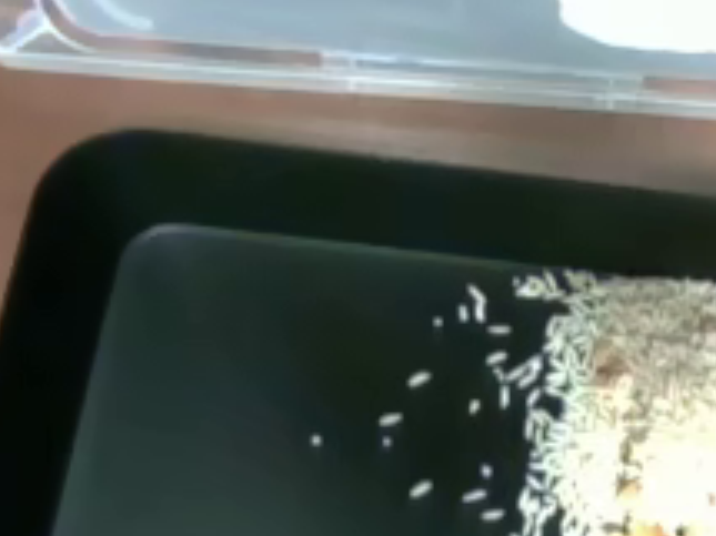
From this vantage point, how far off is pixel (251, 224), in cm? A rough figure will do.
Roughly 35 centimetres.
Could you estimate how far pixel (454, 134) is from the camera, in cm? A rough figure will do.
Roughly 36 centimetres.
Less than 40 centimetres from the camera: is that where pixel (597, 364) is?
Yep.
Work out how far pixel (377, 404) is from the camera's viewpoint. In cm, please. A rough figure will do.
Roughly 32 centimetres.
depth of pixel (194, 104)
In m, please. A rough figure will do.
Roughly 0.37 metres.
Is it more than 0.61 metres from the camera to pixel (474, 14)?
Nope.
